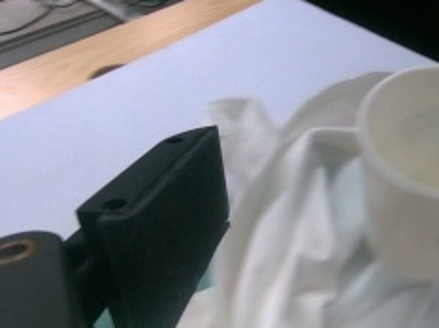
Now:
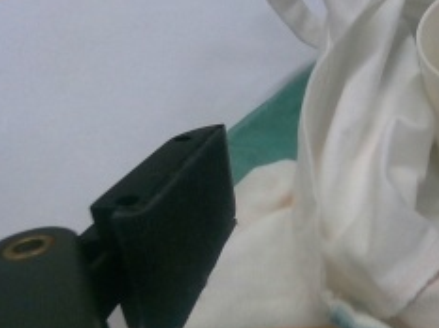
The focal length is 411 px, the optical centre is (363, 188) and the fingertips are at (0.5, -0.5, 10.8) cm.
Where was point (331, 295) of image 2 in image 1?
out of view
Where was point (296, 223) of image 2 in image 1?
out of view
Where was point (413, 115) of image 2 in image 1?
[316, 247]
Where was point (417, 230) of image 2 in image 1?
out of view
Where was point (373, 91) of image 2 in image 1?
[285, 226]
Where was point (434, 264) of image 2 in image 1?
out of view
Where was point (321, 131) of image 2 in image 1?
[236, 269]
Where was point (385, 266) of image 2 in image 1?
out of view
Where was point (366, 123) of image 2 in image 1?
[279, 255]
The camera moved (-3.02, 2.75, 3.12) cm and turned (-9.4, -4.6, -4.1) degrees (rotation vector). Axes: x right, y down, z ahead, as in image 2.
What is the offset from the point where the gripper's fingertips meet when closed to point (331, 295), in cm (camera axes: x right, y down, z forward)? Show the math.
In image 1: out of view, so can't triangulate
Depth ~ 14.8 cm
Right of the camera = (x - centre x) * depth / focal length = (331 - 363) * 14.8 / 411 = -1.2 cm
Down from the camera = (y - centre y) * depth / focal length = (295 - 188) * 14.8 / 411 = 3.9 cm
From the fingertips = (right, down, depth) - fingertips = (-1.2, 3.9, 14.8) - (0.5, -0.5, 10.8) = (-1.7, 4.4, 4.0) cm
If I closed now, would that point be between the fingertips? no
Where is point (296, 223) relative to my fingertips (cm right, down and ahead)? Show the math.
In image 1: out of view, so can't triangulate
Depth ~ 17.0 cm
Right of the camera = (x - centre x) * depth / focal length = (296 - 363) * 17.0 / 411 = -2.8 cm
Down from the camera = (y - centre y) * depth / focal length = (223 - 188) * 17.0 / 411 = 1.4 cm
From the fingertips = (right, down, depth) - fingertips = (-2.8, 1.4, 17.0) - (0.5, -0.5, 10.8) = (-3.3, 1.9, 6.2) cm
If I closed now, would that point be between the fingertips? no
